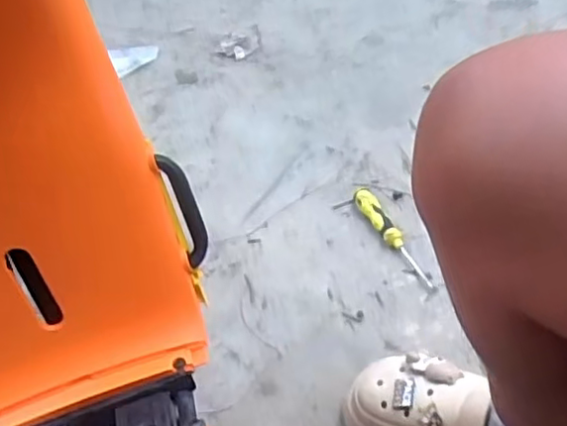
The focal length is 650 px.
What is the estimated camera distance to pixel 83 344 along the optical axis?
710 mm

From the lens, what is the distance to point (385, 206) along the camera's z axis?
3.220 ft

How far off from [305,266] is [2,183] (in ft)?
1.44

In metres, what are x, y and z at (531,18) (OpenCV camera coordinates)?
(0.512, -0.401, 1.331)

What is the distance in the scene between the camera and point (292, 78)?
125.5 cm

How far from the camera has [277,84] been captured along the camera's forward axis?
1.25 metres

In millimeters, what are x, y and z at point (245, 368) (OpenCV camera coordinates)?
(-47, 192, 822)

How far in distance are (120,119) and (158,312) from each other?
21.9 centimetres

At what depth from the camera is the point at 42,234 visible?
0.67 m

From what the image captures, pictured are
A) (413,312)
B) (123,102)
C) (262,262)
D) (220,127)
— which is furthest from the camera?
(220,127)

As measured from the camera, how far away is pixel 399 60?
4.218 ft

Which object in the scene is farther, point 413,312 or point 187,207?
point 413,312

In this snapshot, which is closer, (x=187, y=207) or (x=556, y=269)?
(x=556, y=269)

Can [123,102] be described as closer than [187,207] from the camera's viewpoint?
Yes

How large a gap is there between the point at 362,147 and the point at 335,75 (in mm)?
214

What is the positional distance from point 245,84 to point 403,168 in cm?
38.4

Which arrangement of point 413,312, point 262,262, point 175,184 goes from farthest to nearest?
point 262,262
point 413,312
point 175,184

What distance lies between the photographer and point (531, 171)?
30.8cm

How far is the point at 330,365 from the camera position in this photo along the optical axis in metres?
0.82

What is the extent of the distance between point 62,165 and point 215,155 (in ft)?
1.55

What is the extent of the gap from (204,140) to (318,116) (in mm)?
207

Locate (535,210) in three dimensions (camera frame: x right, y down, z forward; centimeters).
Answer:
(12.1, -0.1, 31.2)

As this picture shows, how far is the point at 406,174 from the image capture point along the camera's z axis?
104.7 centimetres
